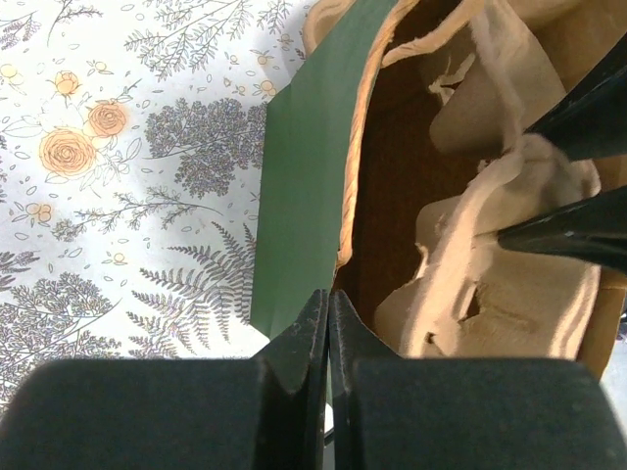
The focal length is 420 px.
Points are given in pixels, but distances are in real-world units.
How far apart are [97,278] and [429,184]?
27.5 centimetres

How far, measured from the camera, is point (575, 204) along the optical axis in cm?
13.9

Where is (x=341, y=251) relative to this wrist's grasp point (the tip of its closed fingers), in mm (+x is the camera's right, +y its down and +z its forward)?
(3, -15, -6)

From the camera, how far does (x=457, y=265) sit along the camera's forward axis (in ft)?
0.438

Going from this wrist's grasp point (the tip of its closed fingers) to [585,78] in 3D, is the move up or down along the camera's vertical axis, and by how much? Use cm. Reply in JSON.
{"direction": "up", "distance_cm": 7.6}

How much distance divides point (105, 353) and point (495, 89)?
345 mm

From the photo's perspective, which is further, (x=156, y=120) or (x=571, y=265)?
(x=156, y=120)

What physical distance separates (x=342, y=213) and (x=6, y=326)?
1.050 feet

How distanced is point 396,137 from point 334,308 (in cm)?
19.4

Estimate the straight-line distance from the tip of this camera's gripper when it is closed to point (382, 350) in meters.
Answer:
0.064

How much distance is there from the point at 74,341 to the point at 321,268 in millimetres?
279

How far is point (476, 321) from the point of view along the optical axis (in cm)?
19.4

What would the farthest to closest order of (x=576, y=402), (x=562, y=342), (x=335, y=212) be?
(x=562, y=342) > (x=335, y=212) > (x=576, y=402)

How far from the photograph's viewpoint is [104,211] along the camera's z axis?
0.356 metres

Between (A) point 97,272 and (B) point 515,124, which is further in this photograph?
(A) point 97,272

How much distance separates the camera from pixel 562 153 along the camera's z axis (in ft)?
0.538

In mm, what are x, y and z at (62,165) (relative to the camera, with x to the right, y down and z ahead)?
(-201, -55, 347)

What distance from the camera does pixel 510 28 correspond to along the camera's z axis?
16.9 cm

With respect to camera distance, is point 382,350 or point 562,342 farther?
point 562,342

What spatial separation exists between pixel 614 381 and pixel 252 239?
52.6 cm

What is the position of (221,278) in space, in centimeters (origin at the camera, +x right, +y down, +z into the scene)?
(-8.2, 3.9, 38.5)

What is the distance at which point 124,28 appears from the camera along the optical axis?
36.3 centimetres

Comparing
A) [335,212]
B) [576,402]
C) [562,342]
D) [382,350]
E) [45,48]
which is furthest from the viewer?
[45,48]

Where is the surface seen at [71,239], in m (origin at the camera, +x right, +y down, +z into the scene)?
(-0.194, 0.004, 0.348)

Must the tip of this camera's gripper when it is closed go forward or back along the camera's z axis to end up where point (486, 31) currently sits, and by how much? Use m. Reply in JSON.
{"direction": "forward", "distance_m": 0.019}

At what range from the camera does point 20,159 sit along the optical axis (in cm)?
33.8

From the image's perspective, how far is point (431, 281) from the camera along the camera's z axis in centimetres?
12.5
